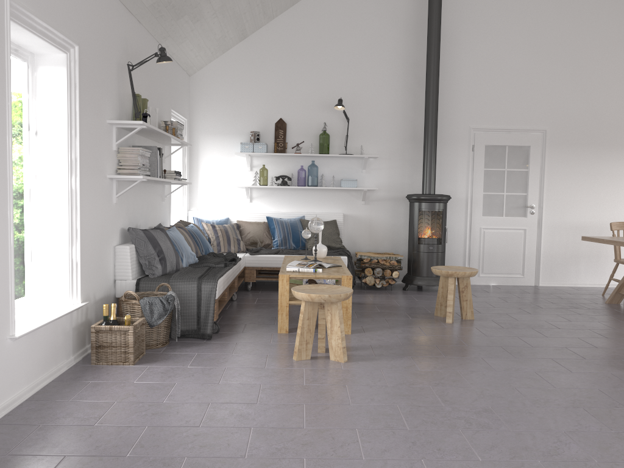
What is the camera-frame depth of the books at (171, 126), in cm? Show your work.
Opposite edges: (161, 127), (183, 125)
Physical size across the view ≈ 23.2 cm
Apparent size = √((183 - 161)² + (127 - 125)²) = 22 px
Focal length ≈ 540 px
Distance = focal length · physical size / apparent size = 540 · 23.2 / 22 = 569.5 cm
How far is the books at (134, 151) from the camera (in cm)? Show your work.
Opposite edges: (118, 149), (151, 153)
Physical size across the view ≈ 27.3 cm
Apparent size = √((151 - 118)² + (153 - 149)²) = 33 px
Distance = focal length · physical size / apparent size = 540 · 27.3 / 33 = 446.7 cm
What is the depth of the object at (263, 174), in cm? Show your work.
Opposite edges: (263, 164), (263, 186)
Physical size across the view ≈ 27.4 cm
Apparent size = 186 - 164 = 22 px
Distance = focal length · physical size / apparent size = 540 · 27.4 / 22 = 672.5 cm
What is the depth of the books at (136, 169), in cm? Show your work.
Opposite edges: (117, 168), (149, 170)
Physical size across the view ≈ 26.6 cm
Apparent size = √((149 - 117)² + (170 - 168)²) = 32 px
Distance = focal length · physical size / apparent size = 540 · 26.6 / 32 = 448.9 cm
